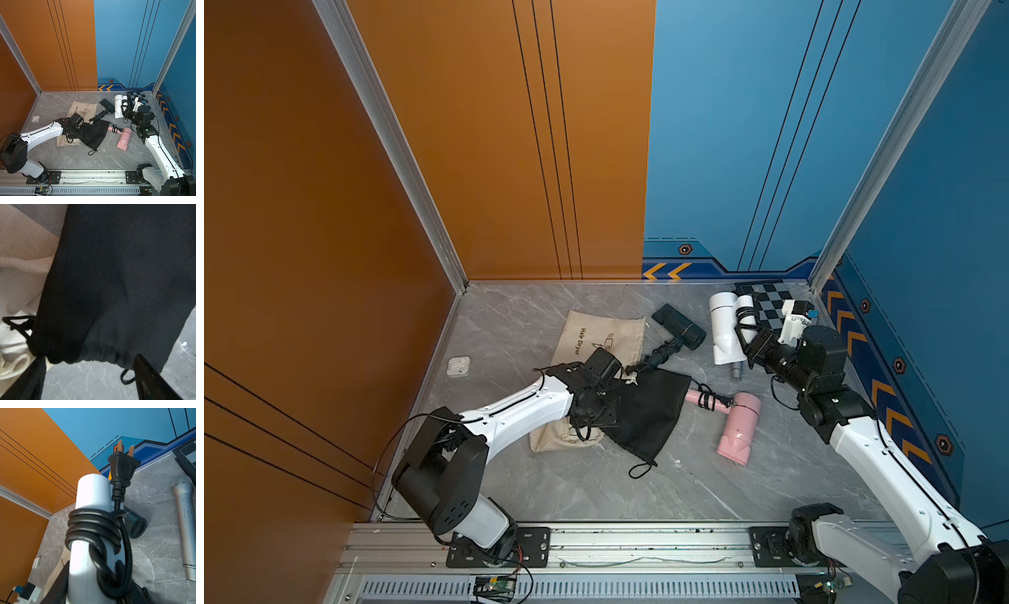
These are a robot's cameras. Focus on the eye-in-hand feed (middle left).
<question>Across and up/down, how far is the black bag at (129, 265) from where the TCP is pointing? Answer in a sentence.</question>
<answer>Move 0.041 m to the right and 0.046 m up.</answer>
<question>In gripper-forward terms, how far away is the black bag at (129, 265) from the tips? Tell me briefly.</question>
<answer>0.071 m in the pointing direction.</answer>
